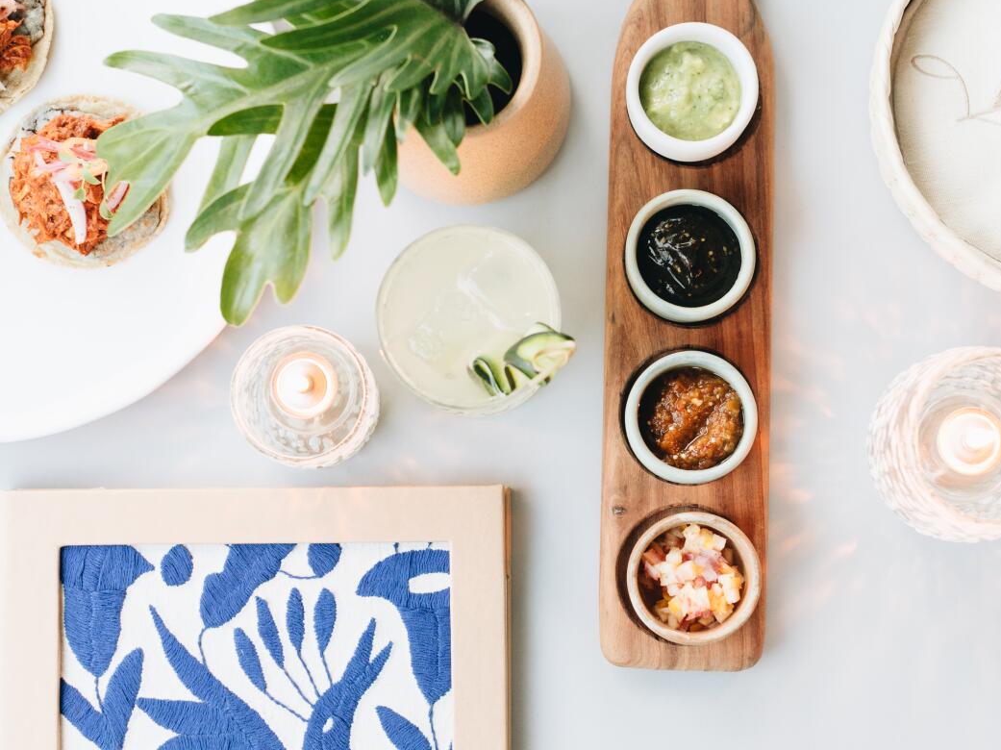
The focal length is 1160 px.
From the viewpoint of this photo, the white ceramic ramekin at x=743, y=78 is 55.4 centimetres away.
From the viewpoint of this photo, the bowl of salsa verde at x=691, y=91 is 56.2 centimetres away.
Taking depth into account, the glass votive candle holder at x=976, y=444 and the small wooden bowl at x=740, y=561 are 12.5 centimetres apart.
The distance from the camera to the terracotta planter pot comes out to 52.2 centimetres.
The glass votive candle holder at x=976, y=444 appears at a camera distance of 54.8 centimetres.
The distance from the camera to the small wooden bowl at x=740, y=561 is 57.1 centimetres.
